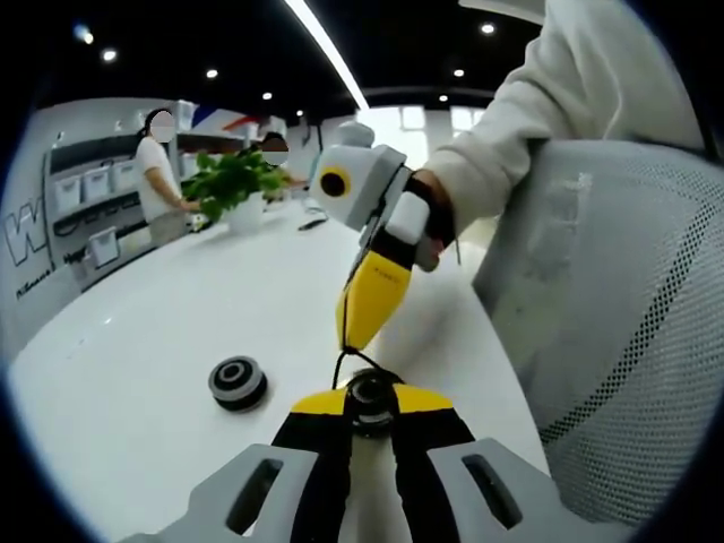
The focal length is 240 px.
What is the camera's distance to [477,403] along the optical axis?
0.410 feet

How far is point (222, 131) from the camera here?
86.98 inches

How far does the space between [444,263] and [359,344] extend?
257 millimetres

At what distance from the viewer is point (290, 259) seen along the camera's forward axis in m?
0.407

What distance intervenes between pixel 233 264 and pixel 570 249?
520 millimetres

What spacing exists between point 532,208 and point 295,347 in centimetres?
27.4

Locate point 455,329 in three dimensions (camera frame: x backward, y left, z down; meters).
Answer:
(-0.197, -0.076, 0.045)

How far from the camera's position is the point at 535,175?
20.1 centimetres

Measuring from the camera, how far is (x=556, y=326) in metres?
0.154

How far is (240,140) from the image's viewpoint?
2622mm

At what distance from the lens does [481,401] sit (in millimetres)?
126

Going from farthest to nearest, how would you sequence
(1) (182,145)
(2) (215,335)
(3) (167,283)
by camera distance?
(1) (182,145), (3) (167,283), (2) (215,335)

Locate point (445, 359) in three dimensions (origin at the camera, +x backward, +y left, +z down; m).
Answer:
(-0.166, -0.057, 0.061)

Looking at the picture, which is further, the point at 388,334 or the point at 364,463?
the point at 388,334

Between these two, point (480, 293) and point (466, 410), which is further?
point (480, 293)

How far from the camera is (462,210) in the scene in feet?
0.691

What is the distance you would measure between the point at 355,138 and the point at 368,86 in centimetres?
472.5
